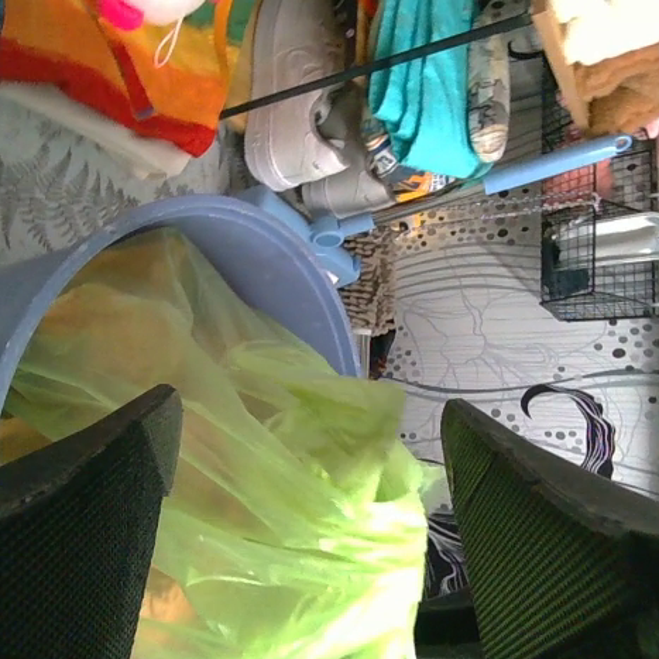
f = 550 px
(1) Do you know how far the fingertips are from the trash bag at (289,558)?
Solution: 0.053 m.
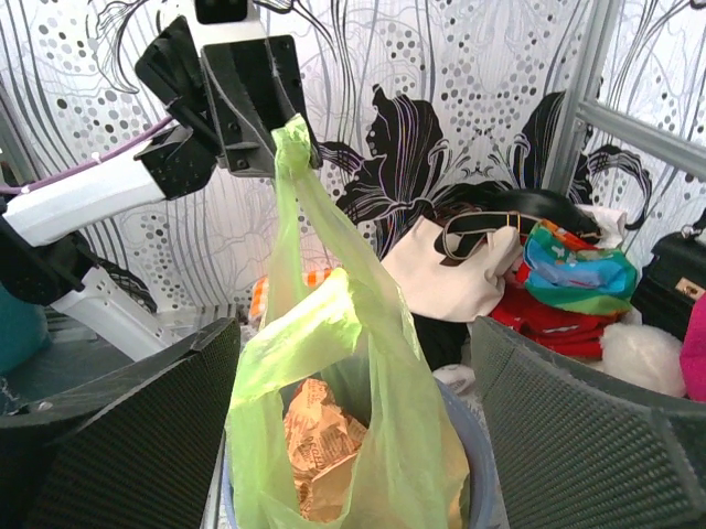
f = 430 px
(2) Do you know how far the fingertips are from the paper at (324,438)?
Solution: 0.283 m.
